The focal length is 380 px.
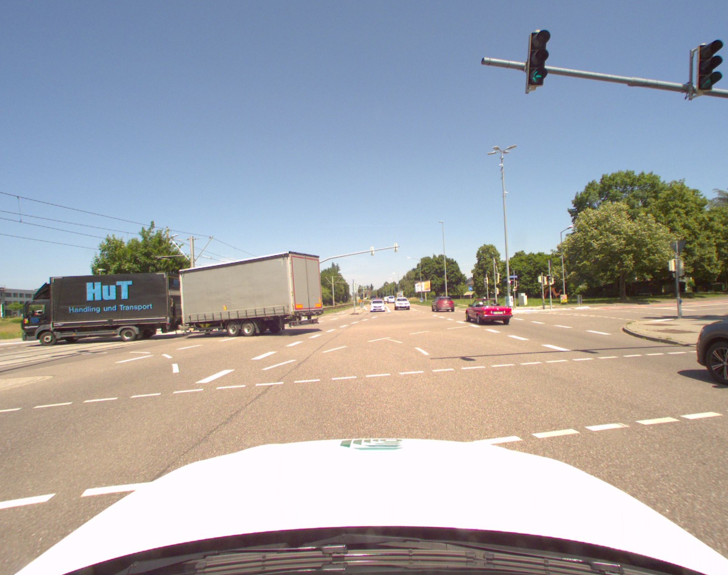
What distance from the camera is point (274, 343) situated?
1431 cm

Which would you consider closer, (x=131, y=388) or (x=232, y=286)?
(x=131, y=388)

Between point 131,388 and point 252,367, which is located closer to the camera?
point 131,388

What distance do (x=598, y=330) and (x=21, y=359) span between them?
2306cm

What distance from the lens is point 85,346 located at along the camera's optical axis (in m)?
20.3

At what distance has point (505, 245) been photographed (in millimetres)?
33847

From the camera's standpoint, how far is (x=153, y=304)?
69.7 feet

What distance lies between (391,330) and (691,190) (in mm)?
51309

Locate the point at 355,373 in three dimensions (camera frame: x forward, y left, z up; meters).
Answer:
(7.69, 0.18, -1.73)

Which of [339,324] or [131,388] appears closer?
[131,388]

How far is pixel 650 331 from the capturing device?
13399 millimetres

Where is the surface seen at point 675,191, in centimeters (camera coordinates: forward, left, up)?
(4713, -3854, 1174)

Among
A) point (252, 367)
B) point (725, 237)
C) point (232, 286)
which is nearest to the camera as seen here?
point (252, 367)

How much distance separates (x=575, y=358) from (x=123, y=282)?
22.1 metres

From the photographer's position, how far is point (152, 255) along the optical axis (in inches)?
1513

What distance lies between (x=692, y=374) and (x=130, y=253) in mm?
41786

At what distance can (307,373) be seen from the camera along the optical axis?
7973mm

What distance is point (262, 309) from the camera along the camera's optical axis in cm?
1820

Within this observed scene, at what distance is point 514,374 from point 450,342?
543cm

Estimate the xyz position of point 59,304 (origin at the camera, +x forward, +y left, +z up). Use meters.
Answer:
(20.88, 16.60, -0.91)

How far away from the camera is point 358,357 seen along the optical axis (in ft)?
32.8

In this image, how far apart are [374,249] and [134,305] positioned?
21252 mm

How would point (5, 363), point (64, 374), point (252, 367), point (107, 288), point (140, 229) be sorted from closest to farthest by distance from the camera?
1. point (252, 367)
2. point (64, 374)
3. point (5, 363)
4. point (107, 288)
5. point (140, 229)
